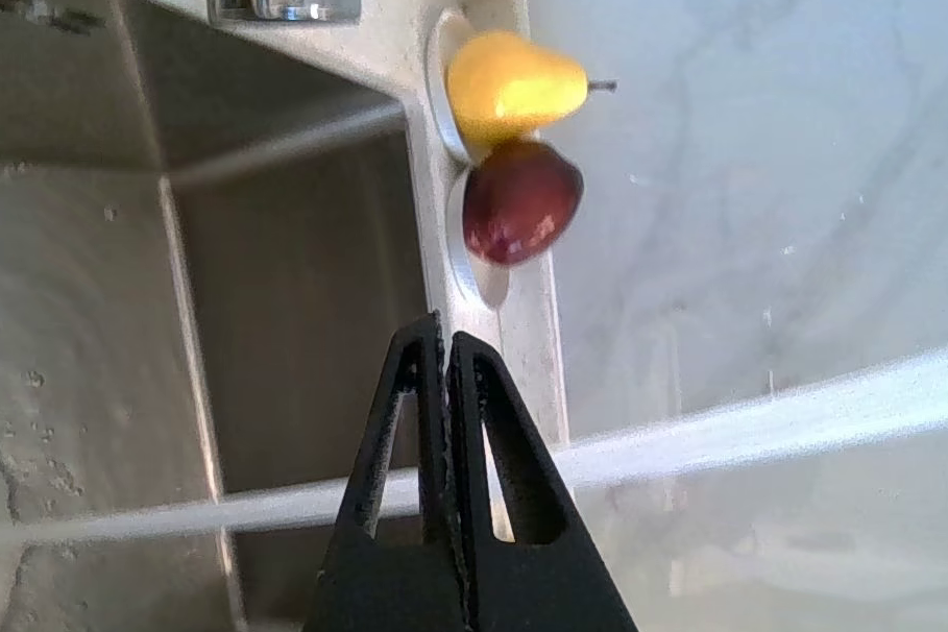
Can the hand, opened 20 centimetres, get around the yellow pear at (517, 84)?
Yes.
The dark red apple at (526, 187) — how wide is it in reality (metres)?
The dark red apple at (526, 187): about 0.090 metres.
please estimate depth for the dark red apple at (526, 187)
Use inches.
Its depth is about 18.6 inches.
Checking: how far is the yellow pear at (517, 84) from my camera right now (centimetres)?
47.5 centimetres or so.
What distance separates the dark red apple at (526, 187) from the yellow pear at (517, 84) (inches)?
That's roughly 2.9 inches.
